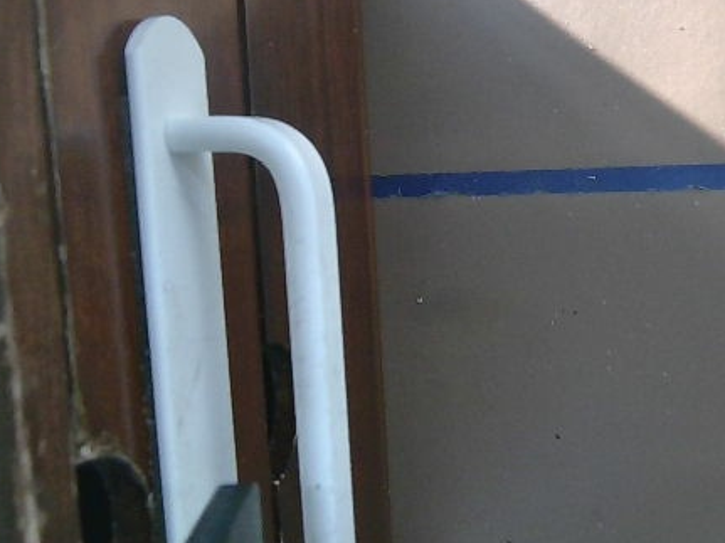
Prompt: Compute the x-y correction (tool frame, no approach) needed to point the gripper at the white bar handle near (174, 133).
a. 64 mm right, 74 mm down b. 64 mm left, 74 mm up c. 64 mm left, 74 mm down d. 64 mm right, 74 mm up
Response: b

